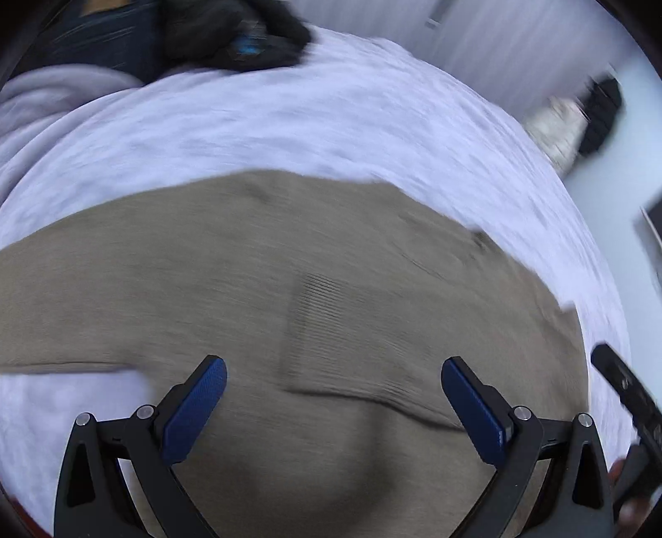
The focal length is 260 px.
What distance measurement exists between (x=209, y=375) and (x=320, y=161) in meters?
0.230

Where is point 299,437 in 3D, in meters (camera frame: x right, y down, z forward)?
(-0.018, 0.095, 0.124)

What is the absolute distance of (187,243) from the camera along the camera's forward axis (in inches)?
6.60

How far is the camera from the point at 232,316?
152mm

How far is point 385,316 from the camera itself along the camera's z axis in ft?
0.603

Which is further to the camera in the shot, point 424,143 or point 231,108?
point 424,143

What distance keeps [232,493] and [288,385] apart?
0.076 m

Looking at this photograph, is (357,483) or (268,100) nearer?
(357,483)

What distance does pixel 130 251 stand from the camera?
14.9 cm

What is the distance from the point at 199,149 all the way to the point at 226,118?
0.075 metres

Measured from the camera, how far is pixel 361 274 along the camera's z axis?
197 mm

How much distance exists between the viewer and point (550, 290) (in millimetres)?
282

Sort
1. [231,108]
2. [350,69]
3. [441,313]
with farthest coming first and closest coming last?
1. [350,69]
2. [231,108]
3. [441,313]

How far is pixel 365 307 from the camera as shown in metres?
0.183

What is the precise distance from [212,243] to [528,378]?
318mm

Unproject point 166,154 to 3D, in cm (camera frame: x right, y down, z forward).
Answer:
(-16.9, -12.1, 20.7)

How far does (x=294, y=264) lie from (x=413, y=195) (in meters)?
0.167

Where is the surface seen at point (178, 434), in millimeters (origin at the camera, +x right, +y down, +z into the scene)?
(-49, 52, 59)

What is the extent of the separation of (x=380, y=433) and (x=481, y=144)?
596 millimetres

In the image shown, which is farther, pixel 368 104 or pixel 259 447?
pixel 368 104

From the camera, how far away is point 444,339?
0.188 meters

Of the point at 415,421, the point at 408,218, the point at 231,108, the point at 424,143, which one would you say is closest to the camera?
the point at 415,421

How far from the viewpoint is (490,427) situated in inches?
2.39
